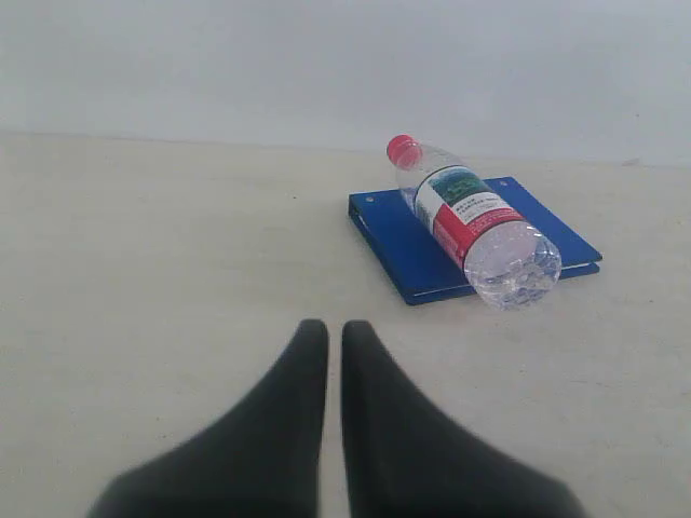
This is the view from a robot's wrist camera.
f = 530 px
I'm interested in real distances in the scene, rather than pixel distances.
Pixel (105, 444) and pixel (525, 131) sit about 57 cm from each other.
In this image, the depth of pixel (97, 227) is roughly 51 cm.
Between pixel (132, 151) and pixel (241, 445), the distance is 66 cm.
